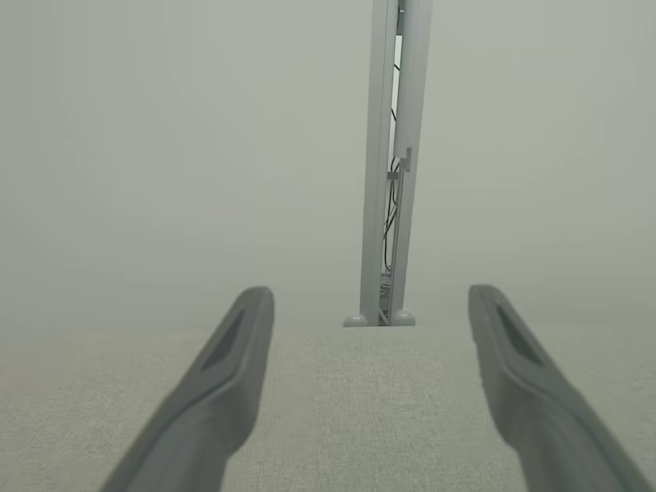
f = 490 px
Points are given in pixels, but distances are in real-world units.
spatial distance the point at (40, 168) to the point at (195, 120): 21 cm
the point at (232, 370) depth from viewpoint: 8 cm
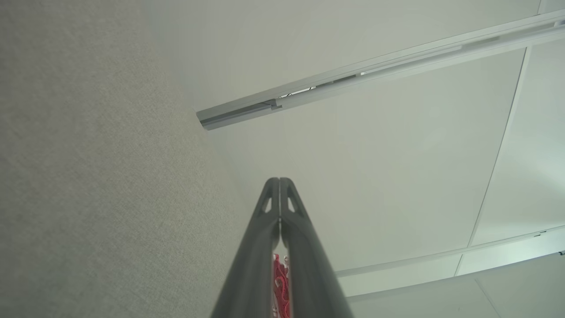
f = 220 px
spatial distance the point at (512, 109) to the point at (420, 98): 22 cm
the point at (511, 164) depth from viewpoint: 64 cm
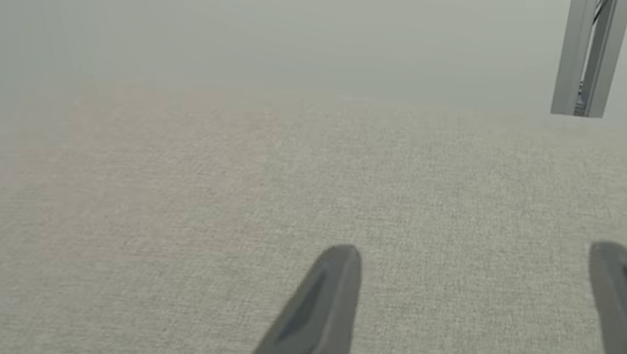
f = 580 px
spatial distance the point at (152, 229) to the point at (484, 4): 49 cm
the point at (608, 165) depth from viewpoint: 34 cm
